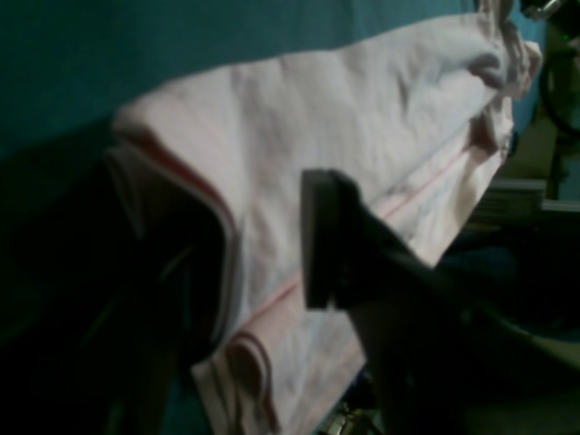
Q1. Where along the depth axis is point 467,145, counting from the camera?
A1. 43 cm.

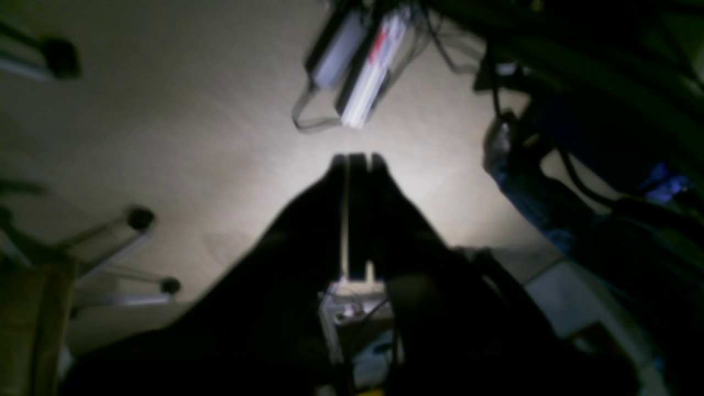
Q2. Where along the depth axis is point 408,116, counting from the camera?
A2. 95 cm.

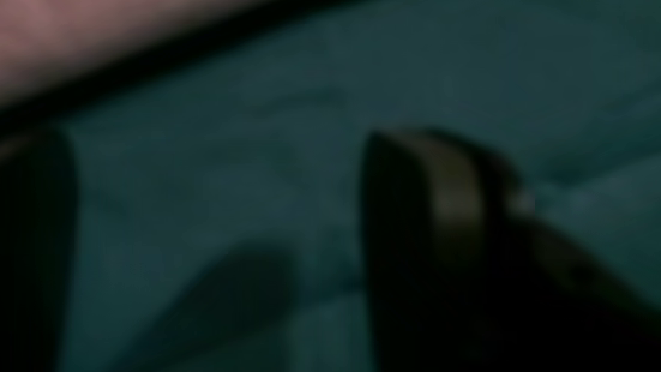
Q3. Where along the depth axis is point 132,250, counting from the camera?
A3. 13 cm.

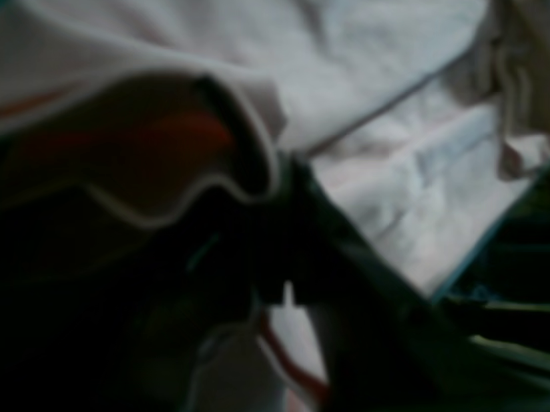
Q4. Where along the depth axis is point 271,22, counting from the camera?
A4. 17 cm.

